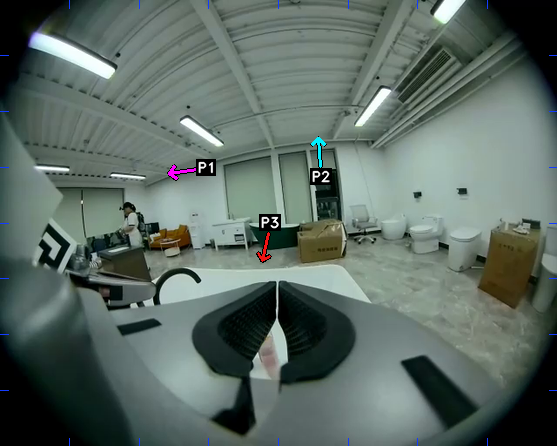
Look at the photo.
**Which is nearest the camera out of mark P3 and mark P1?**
Mark P3

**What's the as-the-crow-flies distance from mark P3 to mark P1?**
Approx. 4.50 m

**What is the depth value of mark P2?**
Approx. 3.13 m

